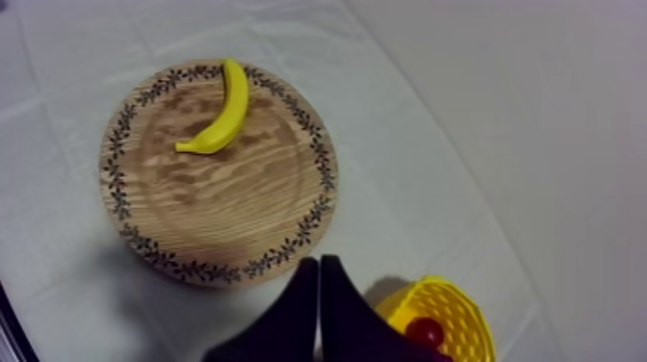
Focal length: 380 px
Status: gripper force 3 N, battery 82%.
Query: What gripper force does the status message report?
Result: The reported gripper force is 3 N.
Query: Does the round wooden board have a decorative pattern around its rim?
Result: Yes, a leafy pattern
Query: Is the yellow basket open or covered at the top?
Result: Open
Query: Please estimate how far point [83, 41] lies from the banana at [227, 110]. Roughly is fine. Reply in plain English.
Result: As the crow flies, point [83, 41] to the banana at [227, 110] is 10 inches.
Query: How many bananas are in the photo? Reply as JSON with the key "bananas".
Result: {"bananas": 1}
Query: Report the depth value at the board at [217, 188]. Roughly is fine. Reply in plain English.
Result: The board at [217, 188] is at a depth of 17 inches.
Query: Taking 10 inches as the threshold, is the spot at [425, 331] beyond it from the camera? Return a boolean.
Result: true
